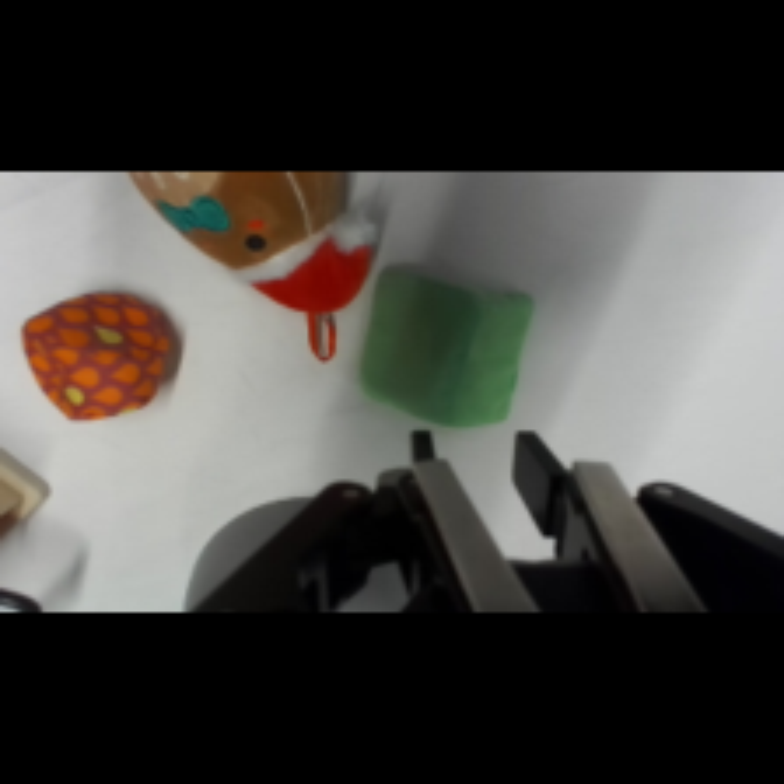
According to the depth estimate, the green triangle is 23 cm from the camera.
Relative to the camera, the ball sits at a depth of 21 cm.
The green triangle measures 9 cm across.
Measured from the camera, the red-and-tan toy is 19 cm away.
